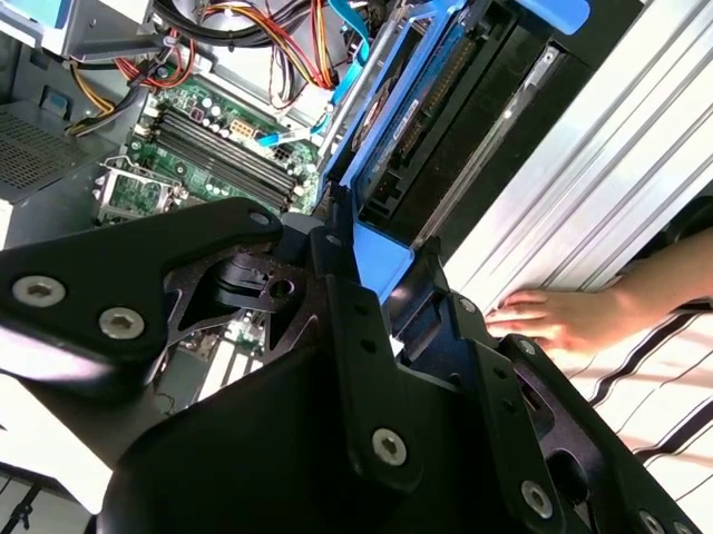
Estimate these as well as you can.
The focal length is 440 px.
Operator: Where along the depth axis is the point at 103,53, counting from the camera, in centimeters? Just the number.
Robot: 26.8
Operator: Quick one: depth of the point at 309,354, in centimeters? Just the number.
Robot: 8.3
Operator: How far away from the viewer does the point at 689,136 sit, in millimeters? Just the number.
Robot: 422
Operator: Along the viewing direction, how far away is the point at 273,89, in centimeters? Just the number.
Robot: 39.2
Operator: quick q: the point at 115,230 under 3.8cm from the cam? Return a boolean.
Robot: False
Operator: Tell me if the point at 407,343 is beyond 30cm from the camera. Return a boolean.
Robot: False
